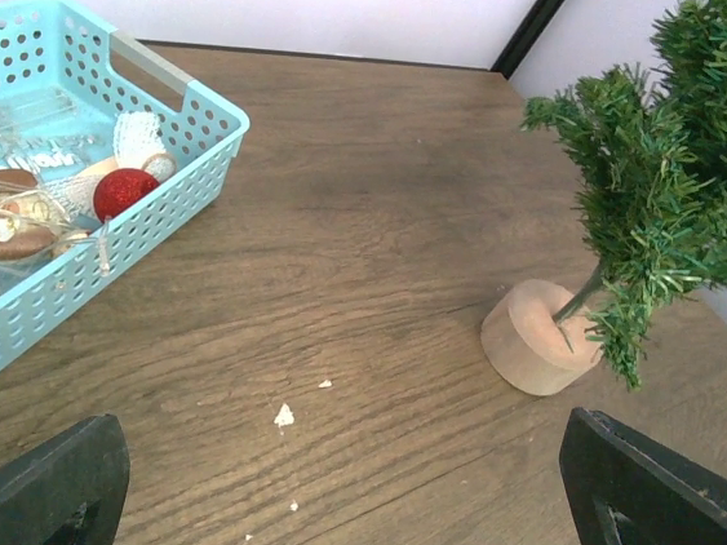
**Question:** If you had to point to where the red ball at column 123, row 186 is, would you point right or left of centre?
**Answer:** left

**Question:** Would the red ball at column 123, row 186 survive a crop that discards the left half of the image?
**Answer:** no

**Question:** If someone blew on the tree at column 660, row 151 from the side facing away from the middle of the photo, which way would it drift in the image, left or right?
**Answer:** left

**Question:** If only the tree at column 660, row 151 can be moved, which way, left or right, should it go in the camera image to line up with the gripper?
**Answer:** left

